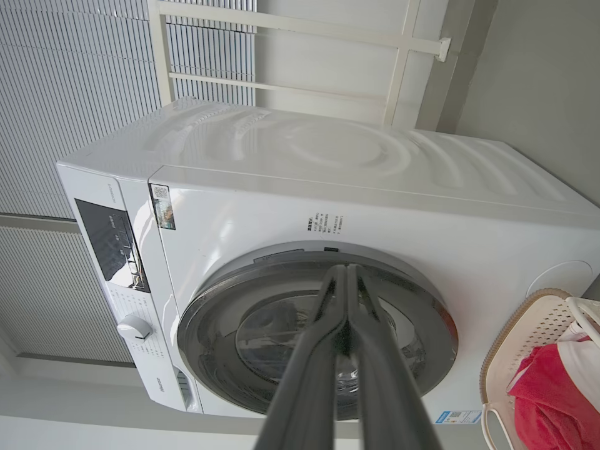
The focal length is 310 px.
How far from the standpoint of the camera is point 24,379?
7.164 feet

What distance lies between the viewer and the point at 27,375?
2224mm

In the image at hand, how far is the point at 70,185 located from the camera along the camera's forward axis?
0.448 meters

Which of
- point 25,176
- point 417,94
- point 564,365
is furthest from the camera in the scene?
point 25,176

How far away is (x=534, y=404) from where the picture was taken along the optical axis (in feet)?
1.324

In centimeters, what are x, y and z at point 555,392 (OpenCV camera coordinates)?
(36.4, 24.1, 39.2)

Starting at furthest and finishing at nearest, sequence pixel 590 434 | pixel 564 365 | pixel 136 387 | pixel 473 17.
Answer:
pixel 136 387
pixel 473 17
pixel 564 365
pixel 590 434

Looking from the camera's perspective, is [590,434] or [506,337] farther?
[506,337]

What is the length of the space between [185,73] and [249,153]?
934 mm

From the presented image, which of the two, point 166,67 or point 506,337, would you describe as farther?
point 166,67

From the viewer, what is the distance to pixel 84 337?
2.179 meters

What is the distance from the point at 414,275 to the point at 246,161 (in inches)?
11.96

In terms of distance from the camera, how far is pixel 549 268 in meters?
0.429

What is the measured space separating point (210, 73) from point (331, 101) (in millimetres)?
478

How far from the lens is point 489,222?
39.8 cm

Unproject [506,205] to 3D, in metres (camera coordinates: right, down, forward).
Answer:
(0.302, -0.028, 0.419)

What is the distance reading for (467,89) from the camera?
0.970m

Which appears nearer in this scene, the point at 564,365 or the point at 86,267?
the point at 564,365

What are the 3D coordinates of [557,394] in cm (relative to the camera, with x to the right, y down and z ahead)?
(36.4, 24.3, 38.9)

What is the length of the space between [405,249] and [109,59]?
1.389m

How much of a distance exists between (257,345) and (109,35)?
1291 millimetres

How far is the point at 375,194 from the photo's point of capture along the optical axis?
424 millimetres

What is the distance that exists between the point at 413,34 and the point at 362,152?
0.757 metres
